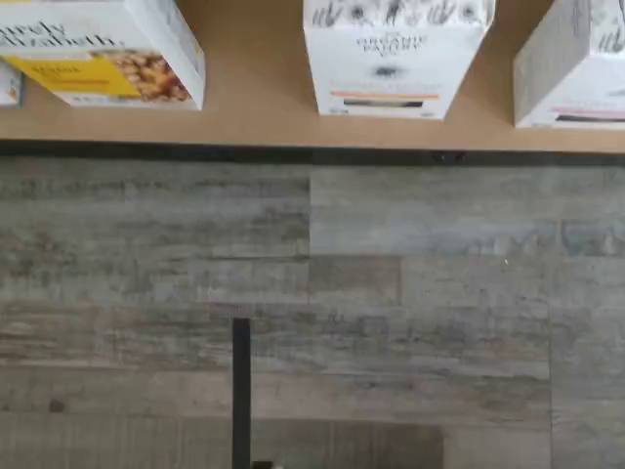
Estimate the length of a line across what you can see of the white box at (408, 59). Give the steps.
Actual size ≈ 11.8 cm
Edge pixels: (310, 59), (473, 59)
Size in the image = 473 - 310 = 163 px
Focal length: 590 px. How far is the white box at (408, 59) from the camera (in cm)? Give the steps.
Distance = focal length × actual size / size in the image = 590 × 11.8 / 163 = 42.7 cm
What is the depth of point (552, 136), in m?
0.552
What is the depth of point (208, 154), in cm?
63.8
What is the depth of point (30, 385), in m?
0.629
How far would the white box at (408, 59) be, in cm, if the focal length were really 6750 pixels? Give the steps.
Distance = focal length × actual size / size in the image = 6750 × 11.8 / 163 = 488.7 cm
